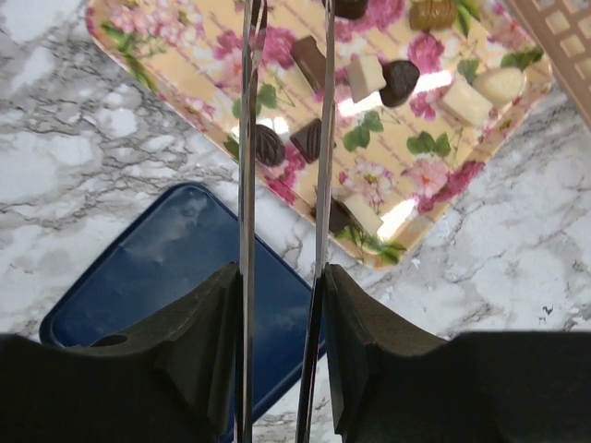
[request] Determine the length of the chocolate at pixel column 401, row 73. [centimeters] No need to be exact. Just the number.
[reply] 3
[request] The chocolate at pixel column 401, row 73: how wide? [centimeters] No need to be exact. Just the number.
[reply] 2
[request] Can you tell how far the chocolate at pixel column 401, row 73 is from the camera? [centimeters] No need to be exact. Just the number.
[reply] 26
